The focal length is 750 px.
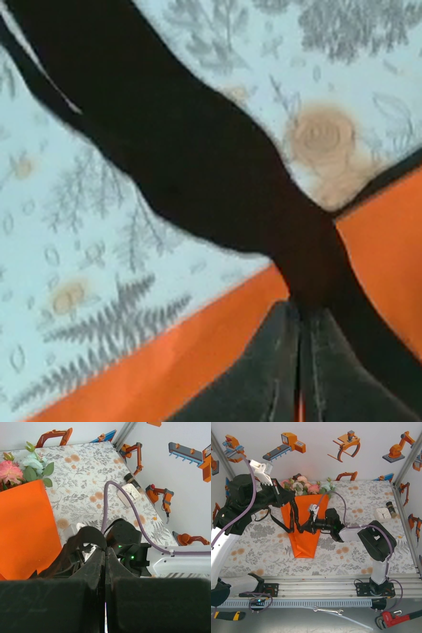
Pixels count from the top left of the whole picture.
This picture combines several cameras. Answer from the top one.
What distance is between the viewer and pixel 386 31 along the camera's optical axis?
32.3 cm

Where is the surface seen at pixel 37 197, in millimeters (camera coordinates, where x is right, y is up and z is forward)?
(-76, 6, 345)

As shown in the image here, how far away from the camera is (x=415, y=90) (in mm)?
301

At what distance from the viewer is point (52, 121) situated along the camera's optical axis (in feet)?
1.210

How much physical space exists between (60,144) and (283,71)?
0.109m

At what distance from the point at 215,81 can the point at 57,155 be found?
0.079m

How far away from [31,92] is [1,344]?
5.31 inches

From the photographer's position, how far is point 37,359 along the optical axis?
298 mm

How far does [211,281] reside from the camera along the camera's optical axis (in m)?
0.288

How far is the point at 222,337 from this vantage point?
0.196 metres

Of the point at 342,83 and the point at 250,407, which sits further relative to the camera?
the point at 342,83

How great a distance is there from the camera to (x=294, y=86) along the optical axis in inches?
12.79

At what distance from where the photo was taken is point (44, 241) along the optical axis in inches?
12.97

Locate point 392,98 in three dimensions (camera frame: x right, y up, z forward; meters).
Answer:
(0.075, 0.046, 0.303)

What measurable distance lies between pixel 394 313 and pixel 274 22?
0.649 feet
